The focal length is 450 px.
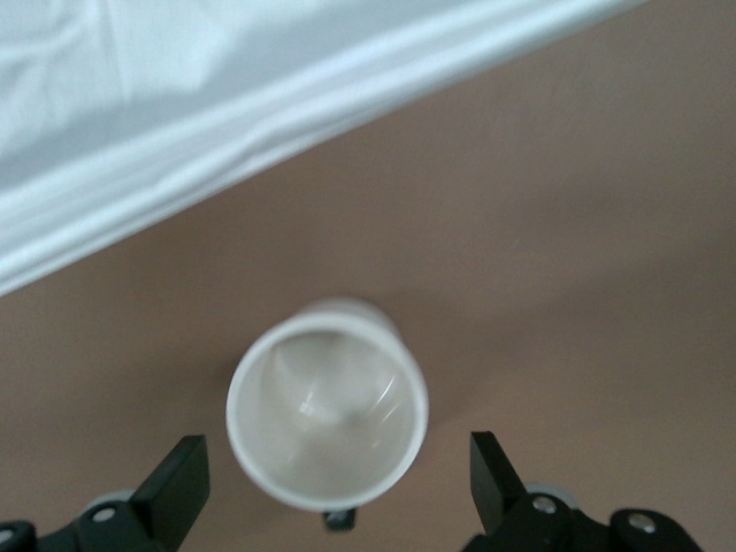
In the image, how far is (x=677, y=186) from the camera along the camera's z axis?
11.26 inches

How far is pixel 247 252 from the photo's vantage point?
28.8 cm

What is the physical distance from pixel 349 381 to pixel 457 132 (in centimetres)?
17.4

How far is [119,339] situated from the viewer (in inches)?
11.42

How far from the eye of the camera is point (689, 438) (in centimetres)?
29.9

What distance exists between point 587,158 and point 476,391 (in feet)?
0.55

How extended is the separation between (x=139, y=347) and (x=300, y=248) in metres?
0.12

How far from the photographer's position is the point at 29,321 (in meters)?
0.29

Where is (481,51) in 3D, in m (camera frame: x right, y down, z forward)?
(0.067, -0.137, 0.267)

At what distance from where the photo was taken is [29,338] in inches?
11.35

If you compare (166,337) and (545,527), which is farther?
(166,337)

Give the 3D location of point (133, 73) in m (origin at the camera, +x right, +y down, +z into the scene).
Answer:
(-0.143, -0.124, 0.267)

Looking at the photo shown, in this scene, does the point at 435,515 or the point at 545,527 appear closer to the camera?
the point at 545,527

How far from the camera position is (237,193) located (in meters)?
0.28

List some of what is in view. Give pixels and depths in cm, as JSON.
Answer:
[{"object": "mug", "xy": [329, 403], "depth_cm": 28.9}]

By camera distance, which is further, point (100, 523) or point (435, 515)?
point (435, 515)

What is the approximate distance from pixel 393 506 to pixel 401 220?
0.640 feet

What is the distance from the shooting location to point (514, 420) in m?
0.30
